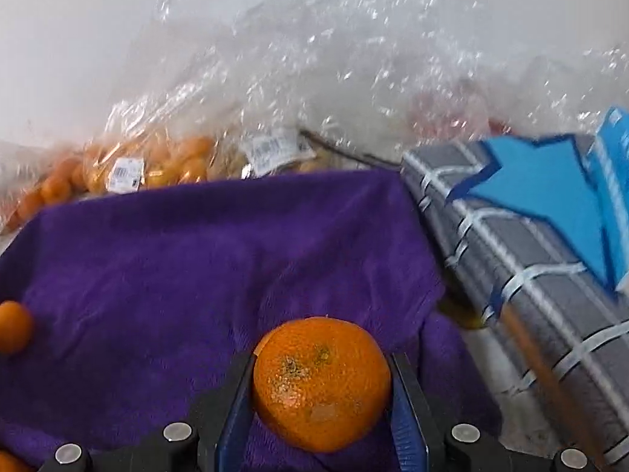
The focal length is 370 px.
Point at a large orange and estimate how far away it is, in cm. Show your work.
Pixel: (322, 378)
Edges: (253, 384), (390, 384)
Span in pixels = 390 - 253 = 137 px
True span ≈ 3.9 cm
Depth = focal length · true span / span in pixels = 370 · 3.9 / 137 = 10.5 cm
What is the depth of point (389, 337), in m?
0.167
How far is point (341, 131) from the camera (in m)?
0.295
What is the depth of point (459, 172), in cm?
20.6
